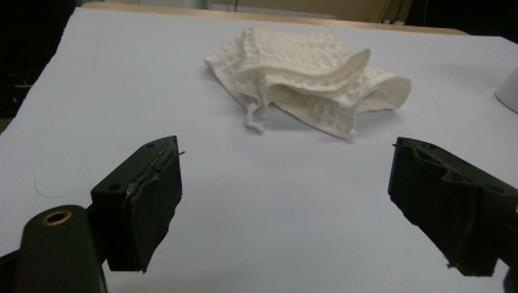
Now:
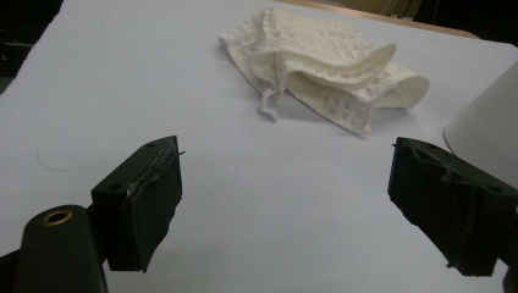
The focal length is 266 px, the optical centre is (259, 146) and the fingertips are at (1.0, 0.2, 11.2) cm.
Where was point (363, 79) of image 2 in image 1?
[342, 86]
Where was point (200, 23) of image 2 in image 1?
[188, 49]
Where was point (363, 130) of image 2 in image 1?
[349, 134]
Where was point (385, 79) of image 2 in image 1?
[364, 83]
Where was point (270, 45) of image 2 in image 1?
[250, 63]
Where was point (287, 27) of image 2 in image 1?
[267, 44]
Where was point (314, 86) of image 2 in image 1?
[299, 97]
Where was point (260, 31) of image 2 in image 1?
[242, 50]
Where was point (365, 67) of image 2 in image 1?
[344, 74]
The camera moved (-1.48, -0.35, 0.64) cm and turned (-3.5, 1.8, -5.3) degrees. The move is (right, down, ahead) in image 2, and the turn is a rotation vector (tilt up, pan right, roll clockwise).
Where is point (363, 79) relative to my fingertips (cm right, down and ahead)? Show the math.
Match in image 1: (342, 86)
Lens distortion: small
Corrected for the turn = (342, 86) rotated by (3.5, -1.8, 5.3) degrees = (340, 77)
Shift in x = 340 − 363 = -23 px
Pixels from centre = 340 − 259 = 81 px
Depth = (focal length × move right − pixels from centre × move ahead) / shift = (266 × (-1.48) − 81 × 0.64) / (-23) = (-393.68 − 51.84) / (-23) = -445.52 / (-23) = 19.4 cm
Right of the camera = (x − centre x) × depth / focal length = (363 − 259) × 19.4 / 266 = 7.6 cm
Down from the camera = (y − centre y) × depth / focal length = (79 − 146) × 19.4 / 266 = -4.9 cm
Offset = (right, down, depth) − fingertips = (7.6, -4.9, 19.4) − (1.0, 0.2, 11.2) = (6.6, -5.1, 8.2) cm
Would closing now pinch that exact spot? no
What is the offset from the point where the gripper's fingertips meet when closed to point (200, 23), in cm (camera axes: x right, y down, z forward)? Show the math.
Match in image 1: (188, 49)
Lens distortion: small
Corrected for the turn = (188, 49) rotated by (3.5, -1.8, 5.3) degrees = (187, 22)
Shift in x = 187 − 200 = -13 px
Pixels from centre = 187 − 259 = -72 px
Depth = (focal length × move right − pixels from centre × move ahead) / shift = (266 × (-1.48) − (-72) × 0.64) / (-13) = (-393.68 − (-46.08)) / (-13) = -347.6 / (-13) = 26.7 cm
Right of the camera = (x − centre x) × depth / focal length = (200 − 259) × 26.7 / 266 = -5.9 cm
Down from the camera = (y − centre y) × depth / focal length = (23 − 146) × 26.7 / 266 = -12.3 cm
Offset = (right, down, depth) − fingertips = (-5.9, -12.3, 26.7) − (1.0, 0.2, 11.2) = (-6.9, -12.5, 15.5) cm
Would closing now pinch that exact spot? no
